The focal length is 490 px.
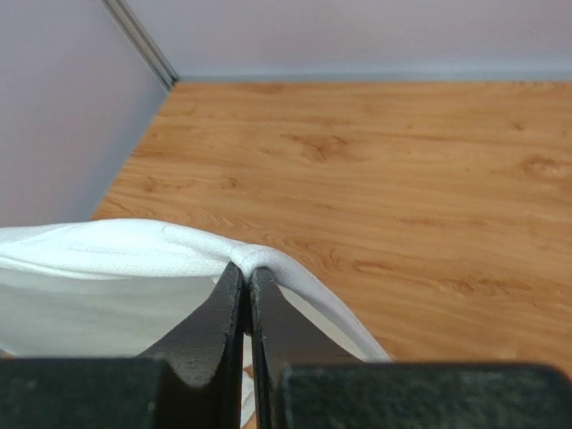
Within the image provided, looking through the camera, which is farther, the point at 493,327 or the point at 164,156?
the point at 164,156

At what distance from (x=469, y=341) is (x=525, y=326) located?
0.198 ft

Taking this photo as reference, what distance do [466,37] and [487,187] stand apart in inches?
9.66

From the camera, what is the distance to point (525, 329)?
55.4 centimetres

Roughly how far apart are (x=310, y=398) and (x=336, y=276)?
647 millimetres

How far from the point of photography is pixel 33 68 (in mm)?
857

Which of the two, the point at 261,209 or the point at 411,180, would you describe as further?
the point at 261,209

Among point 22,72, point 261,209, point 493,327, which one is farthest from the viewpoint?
point 22,72

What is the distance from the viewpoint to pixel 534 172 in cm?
65.3

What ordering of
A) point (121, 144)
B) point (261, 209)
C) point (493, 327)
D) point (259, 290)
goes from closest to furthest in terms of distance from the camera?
point (259, 290), point (493, 327), point (261, 209), point (121, 144)

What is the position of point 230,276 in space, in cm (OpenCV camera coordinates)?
(-1.4, 1.6, 12.5)

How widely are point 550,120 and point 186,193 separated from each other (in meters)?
0.572

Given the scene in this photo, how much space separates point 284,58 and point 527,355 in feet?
2.130

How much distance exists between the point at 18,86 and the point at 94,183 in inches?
9.65

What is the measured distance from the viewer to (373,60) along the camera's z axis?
33.64 inches

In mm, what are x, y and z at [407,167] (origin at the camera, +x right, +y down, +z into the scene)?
(175, -68, 729)

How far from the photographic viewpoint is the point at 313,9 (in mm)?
812

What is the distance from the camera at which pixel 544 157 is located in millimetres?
659

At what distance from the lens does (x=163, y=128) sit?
39.61 inches

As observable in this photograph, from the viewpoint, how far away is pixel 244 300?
4.67 inches

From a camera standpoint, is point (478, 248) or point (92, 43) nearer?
point (478, 248)

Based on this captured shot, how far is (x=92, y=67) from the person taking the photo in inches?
37.81

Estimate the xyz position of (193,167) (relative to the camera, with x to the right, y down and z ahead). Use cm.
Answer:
(-17.2, -8.6, 90.3)
